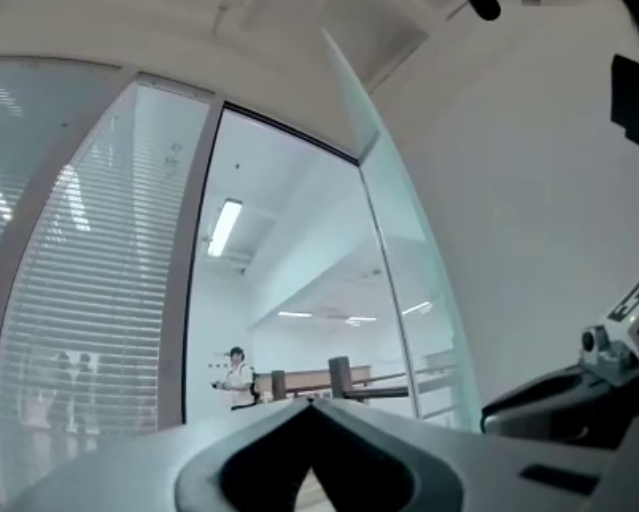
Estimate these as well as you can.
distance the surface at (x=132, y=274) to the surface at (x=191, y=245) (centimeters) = 17.5
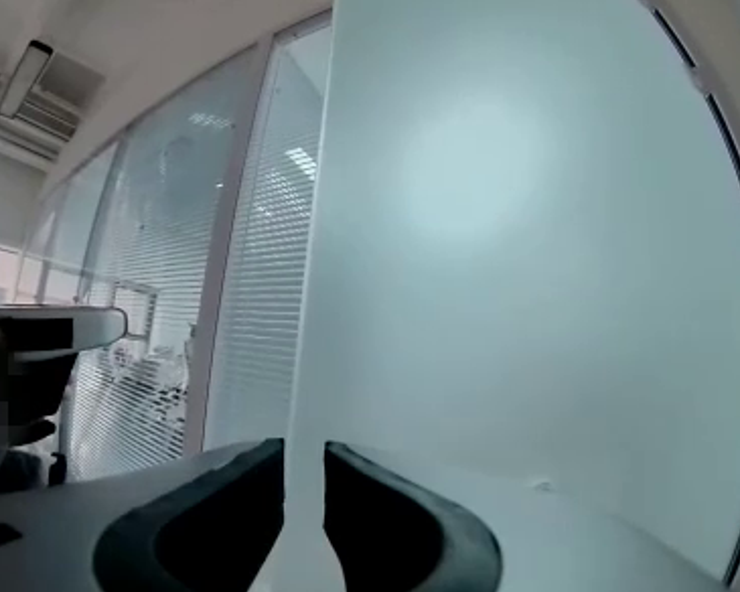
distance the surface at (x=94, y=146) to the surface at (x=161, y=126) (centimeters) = 111.2
